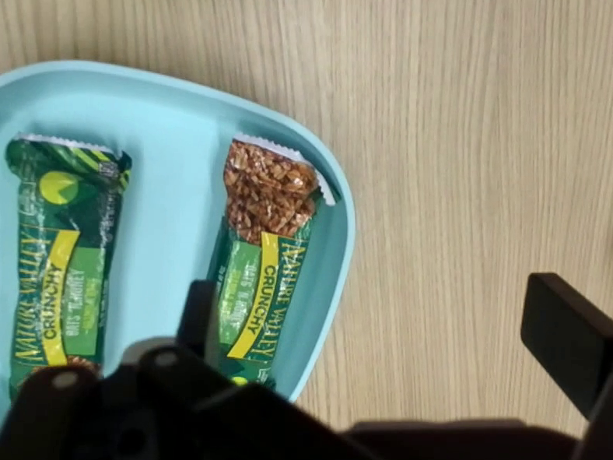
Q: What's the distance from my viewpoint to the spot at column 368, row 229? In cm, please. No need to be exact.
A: The spot at column 368, row 229 sits about 31 cm away.
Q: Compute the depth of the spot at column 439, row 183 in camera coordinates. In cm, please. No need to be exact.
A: That's 31 cm.
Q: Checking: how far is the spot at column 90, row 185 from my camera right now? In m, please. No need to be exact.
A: Roughly 0.22 m.
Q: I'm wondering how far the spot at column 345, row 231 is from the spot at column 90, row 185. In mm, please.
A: That's roughly 116 mm.
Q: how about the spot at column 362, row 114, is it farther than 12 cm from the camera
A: Yep
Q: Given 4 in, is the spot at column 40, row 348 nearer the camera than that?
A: Nope
